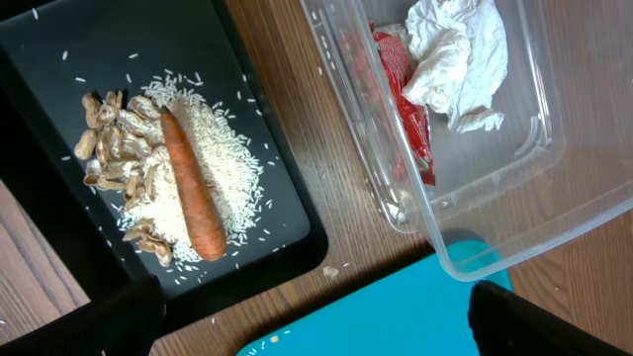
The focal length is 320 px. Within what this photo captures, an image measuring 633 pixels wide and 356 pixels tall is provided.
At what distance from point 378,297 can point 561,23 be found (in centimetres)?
31.2

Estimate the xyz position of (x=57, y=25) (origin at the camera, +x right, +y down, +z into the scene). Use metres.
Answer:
(-0.189, -0.112, 0.231)

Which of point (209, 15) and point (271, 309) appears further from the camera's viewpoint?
point (271, 309)

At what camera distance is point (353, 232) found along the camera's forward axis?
0.309m

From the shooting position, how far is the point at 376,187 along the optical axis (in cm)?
29.8

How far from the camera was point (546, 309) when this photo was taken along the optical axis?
1.220 feet

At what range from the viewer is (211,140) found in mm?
261

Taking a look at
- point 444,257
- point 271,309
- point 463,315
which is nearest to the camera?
point 444,257

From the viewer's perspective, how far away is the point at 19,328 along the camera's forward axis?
0.281m

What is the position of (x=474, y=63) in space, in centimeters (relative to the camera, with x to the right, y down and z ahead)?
(11.9, -8.8, 24.3)

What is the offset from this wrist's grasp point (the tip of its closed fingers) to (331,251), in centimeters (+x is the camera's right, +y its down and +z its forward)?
(1.4, 3.6, 21.5)

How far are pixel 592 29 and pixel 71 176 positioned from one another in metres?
0.478

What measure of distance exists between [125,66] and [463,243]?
0.342 m

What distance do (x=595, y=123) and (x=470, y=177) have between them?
0.147 m

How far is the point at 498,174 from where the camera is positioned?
313mm

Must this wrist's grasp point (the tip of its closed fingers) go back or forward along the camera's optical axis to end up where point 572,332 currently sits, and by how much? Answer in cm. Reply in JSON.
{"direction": "back", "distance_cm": 3.2}

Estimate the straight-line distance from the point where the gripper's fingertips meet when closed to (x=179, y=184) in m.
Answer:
0.188

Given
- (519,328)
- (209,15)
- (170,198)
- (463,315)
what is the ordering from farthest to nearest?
(463,315)
(170,198)
(209,15)
(519,328)

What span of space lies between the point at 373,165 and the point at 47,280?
300mm

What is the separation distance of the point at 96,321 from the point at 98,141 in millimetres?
227

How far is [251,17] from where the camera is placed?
0.822 feet

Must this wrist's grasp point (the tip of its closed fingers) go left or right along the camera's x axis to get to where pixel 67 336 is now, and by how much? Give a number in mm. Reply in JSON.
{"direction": "left", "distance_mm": 47}

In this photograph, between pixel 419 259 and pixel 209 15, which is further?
pixel 419 259

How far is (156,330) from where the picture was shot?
9.5 centimetres

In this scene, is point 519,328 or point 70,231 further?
point 70,231

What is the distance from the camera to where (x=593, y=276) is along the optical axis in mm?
371

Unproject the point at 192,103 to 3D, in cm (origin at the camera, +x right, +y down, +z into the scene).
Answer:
(-10.0, -6.0, 25.4)
